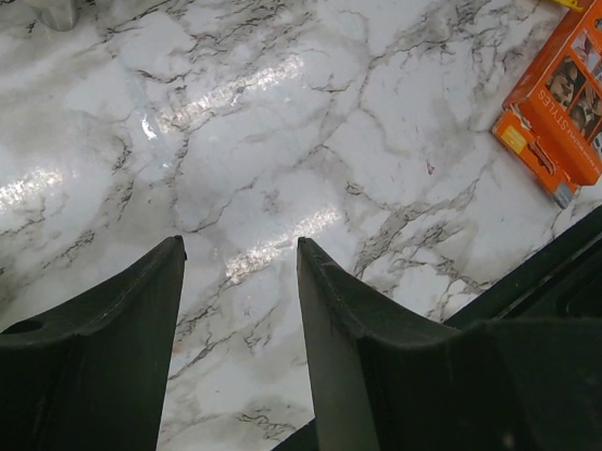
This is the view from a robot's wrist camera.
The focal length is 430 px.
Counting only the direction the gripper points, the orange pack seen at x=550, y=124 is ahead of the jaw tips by 17.2 centimeters.
